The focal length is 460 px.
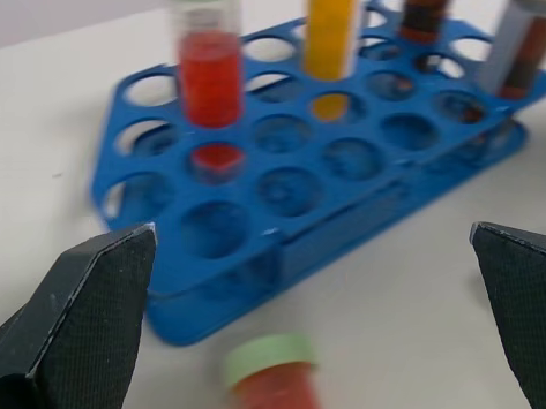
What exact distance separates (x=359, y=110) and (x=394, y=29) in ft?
0.261

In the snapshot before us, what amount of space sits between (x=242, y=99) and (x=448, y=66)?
0.137 metres

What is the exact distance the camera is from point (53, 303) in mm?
65

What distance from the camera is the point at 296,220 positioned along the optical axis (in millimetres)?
188

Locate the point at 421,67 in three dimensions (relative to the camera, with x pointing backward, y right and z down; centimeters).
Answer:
(-27.2, 8.9, -8.2)

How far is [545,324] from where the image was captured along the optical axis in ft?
0.247

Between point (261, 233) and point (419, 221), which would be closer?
point (261, 233)

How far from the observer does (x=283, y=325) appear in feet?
0.677

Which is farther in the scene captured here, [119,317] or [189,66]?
[189,66]

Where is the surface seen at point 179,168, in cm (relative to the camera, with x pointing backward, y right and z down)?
(-20.7, -4.2, -1.6)

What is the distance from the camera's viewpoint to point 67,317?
0.063 metres

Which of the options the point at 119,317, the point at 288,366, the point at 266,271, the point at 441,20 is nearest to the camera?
the point at 119,317

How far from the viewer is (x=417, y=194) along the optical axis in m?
0.253

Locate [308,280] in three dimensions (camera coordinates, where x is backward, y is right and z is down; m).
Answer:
(-0.222, 0.017, 0.037)

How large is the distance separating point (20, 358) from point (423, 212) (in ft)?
0.734

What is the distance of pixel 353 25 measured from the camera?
22.7 cm

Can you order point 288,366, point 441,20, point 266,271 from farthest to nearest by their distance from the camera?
point 441,20, point 266,271, point 288,366

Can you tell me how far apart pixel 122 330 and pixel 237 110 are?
159 mm

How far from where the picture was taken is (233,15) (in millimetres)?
190

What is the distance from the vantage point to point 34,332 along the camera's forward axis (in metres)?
0.061

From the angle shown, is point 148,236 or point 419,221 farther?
point 419,221

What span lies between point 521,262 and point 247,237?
11.2cm

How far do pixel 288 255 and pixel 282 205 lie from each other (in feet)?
0.086
